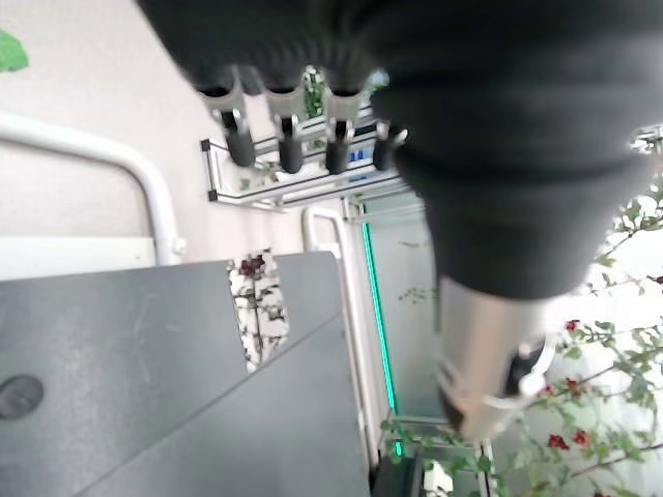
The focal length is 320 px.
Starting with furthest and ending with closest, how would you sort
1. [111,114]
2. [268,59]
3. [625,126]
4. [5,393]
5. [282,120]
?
[111,114] > [5,393] > [282,120] > [268,59] > [625,126]

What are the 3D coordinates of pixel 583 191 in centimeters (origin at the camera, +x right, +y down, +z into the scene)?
(4.0, -1.2, 5.3)

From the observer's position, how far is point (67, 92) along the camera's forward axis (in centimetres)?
68.8

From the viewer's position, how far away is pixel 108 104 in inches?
30.30

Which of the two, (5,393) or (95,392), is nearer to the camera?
(5,393)

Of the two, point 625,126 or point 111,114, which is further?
point 111,114

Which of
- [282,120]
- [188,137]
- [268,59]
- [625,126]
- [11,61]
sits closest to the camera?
[625,126]

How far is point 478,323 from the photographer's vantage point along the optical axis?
0.238 ft

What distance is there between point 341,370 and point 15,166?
699mm

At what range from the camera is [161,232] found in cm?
79.4

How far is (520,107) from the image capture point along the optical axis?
0.049 meters

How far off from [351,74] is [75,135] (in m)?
0.803

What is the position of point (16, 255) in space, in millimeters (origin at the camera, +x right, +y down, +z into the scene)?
(-544, -20, 547)

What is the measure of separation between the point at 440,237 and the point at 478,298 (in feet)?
0.050

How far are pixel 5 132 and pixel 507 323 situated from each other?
0.798m

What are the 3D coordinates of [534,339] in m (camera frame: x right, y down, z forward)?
(0.042, 0.015, 0.070)

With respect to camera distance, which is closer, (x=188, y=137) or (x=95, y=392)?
(x=95, y=392)

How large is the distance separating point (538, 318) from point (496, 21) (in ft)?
0.175

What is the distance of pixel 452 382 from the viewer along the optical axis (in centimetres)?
8.6

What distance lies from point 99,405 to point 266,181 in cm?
118.5

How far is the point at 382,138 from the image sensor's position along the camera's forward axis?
0.135 meters

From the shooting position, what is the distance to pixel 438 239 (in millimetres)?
71

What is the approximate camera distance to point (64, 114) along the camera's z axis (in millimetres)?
675
